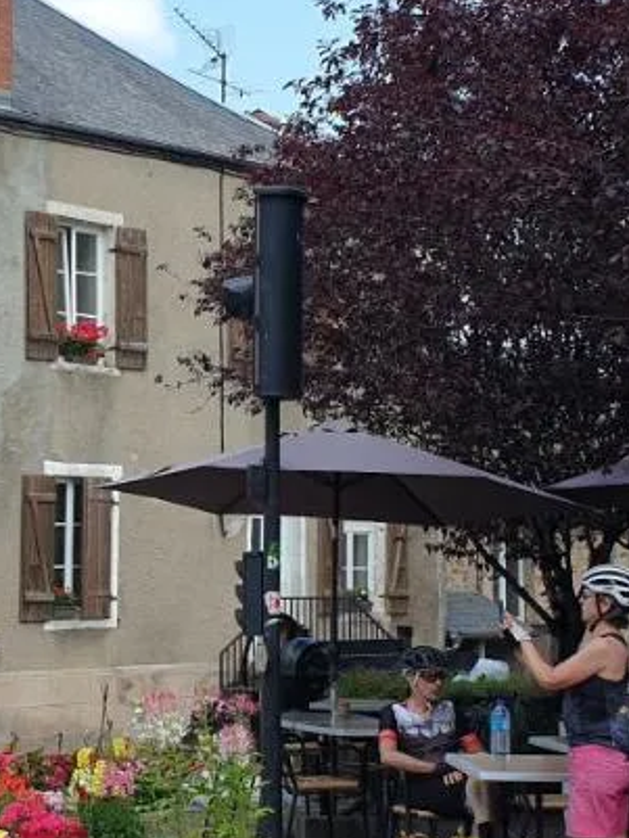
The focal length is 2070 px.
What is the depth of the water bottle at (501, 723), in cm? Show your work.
Opposite edges: (500, 699), (500, 754)
True size ~ 26.7 cm
Size in pixels = 754 - 699 = 55 px
Depth = focal length * true size / size in pixels = 2070 * 26.7 / 55 = 1004.9 cm
